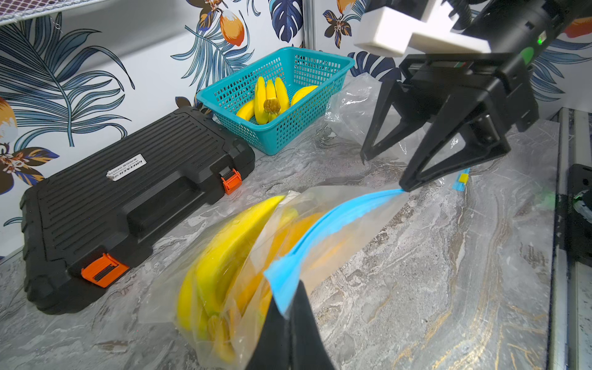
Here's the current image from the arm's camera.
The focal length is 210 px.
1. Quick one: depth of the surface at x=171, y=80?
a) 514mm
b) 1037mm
a) 514mm
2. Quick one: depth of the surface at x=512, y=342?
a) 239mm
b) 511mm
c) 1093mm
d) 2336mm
a) 239mm
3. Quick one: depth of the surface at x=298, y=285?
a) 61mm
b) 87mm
b) 87mm
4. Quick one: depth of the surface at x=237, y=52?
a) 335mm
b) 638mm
b) 638mm
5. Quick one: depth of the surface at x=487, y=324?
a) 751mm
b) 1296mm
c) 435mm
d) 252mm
d) 252mm
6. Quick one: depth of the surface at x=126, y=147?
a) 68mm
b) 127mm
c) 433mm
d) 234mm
c) 433mm
